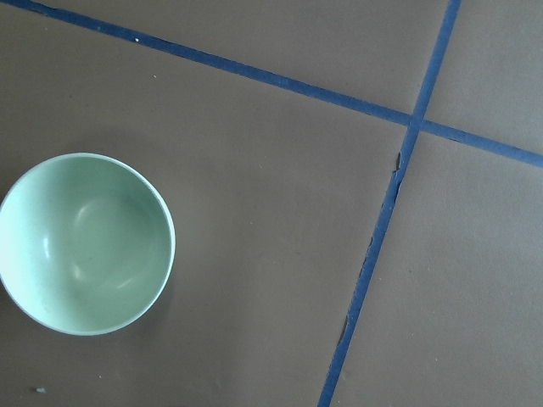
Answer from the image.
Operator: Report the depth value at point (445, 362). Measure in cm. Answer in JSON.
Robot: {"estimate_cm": 34.1}
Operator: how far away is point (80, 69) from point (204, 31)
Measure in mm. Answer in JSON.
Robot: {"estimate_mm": 112}
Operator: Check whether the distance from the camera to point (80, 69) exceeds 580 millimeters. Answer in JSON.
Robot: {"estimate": false}
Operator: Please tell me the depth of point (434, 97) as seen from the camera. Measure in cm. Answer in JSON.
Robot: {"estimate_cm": 33.4}
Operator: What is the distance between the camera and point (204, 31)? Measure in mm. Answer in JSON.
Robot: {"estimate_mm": 335}
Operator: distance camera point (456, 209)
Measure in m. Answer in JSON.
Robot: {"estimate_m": 0.337}
